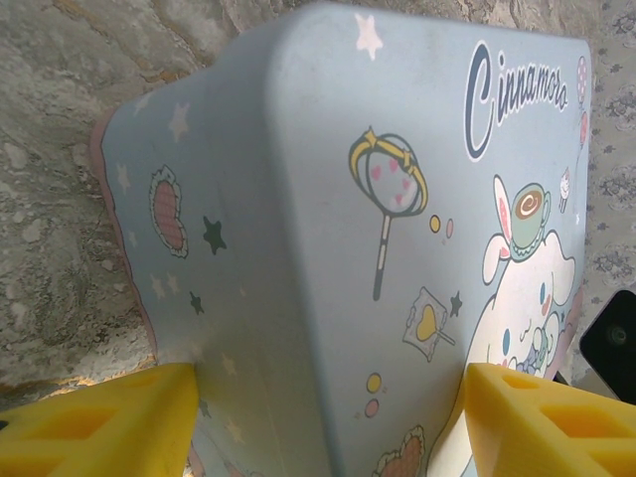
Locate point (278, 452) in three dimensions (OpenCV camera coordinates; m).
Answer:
(-0.008, 0.040, 0.072)

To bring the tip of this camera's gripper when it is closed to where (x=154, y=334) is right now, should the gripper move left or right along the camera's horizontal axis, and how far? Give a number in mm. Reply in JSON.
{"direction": "left", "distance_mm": 47}

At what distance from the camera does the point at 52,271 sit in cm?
9.3

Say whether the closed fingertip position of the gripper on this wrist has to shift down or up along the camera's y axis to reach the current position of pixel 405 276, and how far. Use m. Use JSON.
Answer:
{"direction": "up", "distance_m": 0.029}

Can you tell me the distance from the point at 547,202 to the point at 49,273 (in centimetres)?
14.1

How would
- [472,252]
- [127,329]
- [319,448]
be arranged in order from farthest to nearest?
[127,329]
[472,252]
[319,448]

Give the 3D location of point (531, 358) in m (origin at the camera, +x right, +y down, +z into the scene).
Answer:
(0.069, 0.040, 0.129)

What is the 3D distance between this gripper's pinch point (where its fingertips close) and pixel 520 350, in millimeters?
64

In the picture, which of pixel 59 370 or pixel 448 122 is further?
pixel 59 370

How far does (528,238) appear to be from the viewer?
4.43 inches

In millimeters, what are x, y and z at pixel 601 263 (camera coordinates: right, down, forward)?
(431, 38, 596)

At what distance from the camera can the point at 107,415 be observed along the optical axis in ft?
0.23

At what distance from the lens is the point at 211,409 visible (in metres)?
0.09

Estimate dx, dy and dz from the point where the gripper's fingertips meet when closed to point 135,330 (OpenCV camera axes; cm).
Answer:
(-5.4, -0.9, 1.5)

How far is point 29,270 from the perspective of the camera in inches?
3.53

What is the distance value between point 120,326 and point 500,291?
0.333 feet

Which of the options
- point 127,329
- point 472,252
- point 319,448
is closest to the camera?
point 319,448

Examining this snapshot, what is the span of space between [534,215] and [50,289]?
0.430ft

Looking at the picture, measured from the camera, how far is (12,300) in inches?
3.46

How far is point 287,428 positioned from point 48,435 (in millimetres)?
40

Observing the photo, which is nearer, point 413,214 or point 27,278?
point 413,214

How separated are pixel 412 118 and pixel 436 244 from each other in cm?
2.4

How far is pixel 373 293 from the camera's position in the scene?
2.39 inches

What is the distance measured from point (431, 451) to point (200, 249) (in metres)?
0.06

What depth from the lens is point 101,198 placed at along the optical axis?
0.325 feet

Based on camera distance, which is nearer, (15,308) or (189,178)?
(189,178)

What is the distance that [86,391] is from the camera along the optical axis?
0.247 feet
